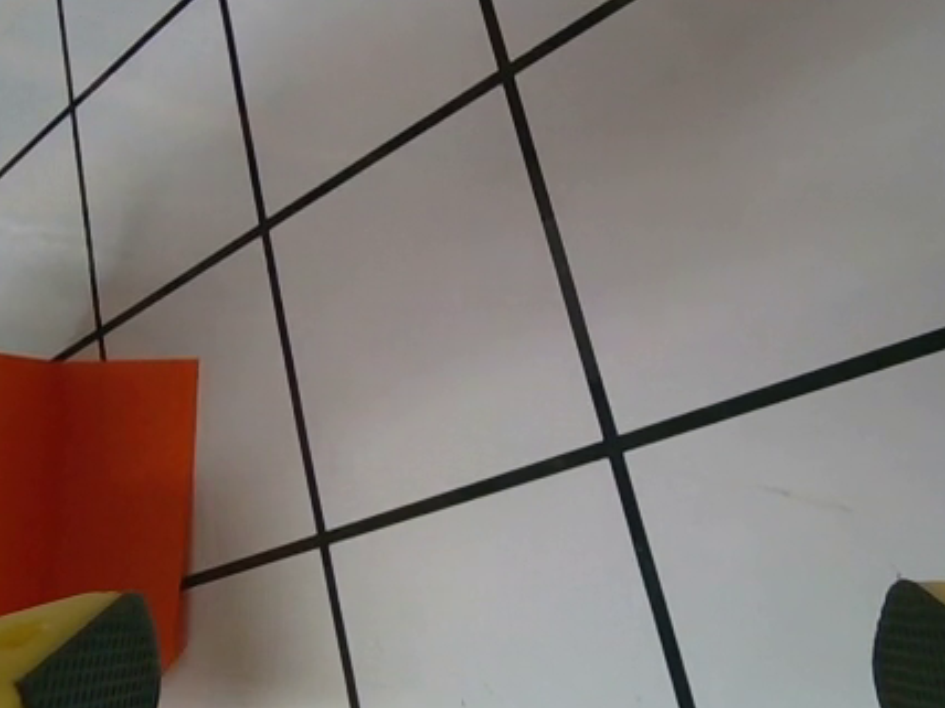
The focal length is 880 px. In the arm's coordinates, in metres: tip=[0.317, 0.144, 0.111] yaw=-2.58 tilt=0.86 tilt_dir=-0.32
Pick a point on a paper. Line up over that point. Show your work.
Paper: at (23, 501)
Where the gripper would land: (815, 544)
Error right in the image ≈ -0.275 m
Error up in the image ≈ 0.003 m
Image right, in the arm's axes = (cos(yaw), sin(yaw)) = (cos(-2.58), sin(-2.58)) = (-0.846, -0.533)
Image up, in the arm's axes = (-sin(yaw), cos(yaw)) = (0.533, -0.846)
Move = error right · image right + error up · image up = -0.275 · (-0.846, -0.533) + 0.003 · (0.533, -0.846) = (0.234, 0.144) m
Goal = tip + move = (0.317, 0.144) + (0.234, 0.144) = (0.551, 0.288) m
Length of the move = √(0.234² + 0.144²) = 0.275 m
Lined up before the move (within 0.02 m)? 0.275 ≥ 0.02, so no
